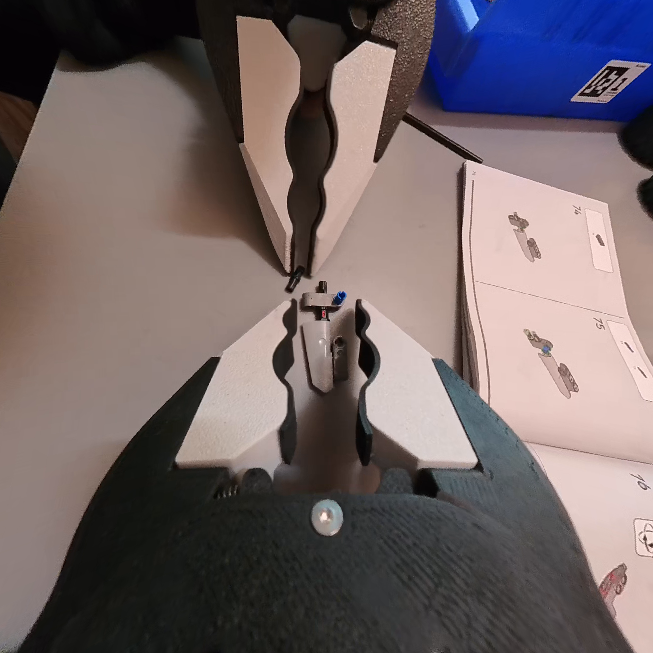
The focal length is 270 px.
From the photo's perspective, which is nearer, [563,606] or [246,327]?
[563,606]

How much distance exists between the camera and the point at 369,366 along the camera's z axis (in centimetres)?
10.2

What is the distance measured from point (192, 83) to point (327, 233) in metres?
0.159

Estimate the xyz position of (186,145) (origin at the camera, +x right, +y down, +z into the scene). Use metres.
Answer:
(-0.089, -0.116, 0.176)

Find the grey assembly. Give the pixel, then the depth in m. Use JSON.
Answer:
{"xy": [319, 356], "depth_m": 0.147}

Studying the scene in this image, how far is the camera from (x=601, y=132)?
25.2 cm

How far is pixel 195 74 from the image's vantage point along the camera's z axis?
193mm

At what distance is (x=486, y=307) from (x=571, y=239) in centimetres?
10.5

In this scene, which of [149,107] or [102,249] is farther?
[149,107]

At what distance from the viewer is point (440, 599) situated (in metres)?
0.041

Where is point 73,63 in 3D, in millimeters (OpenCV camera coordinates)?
(-165, -171, 179)

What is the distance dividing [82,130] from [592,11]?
0.320 metres

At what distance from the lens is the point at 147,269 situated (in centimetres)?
14.9

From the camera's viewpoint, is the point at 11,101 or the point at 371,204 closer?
the point at 371,204

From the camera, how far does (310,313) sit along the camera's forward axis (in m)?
0.157

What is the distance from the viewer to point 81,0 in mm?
154

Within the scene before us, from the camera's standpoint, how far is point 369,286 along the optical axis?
168 mm

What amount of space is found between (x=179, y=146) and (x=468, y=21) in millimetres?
200
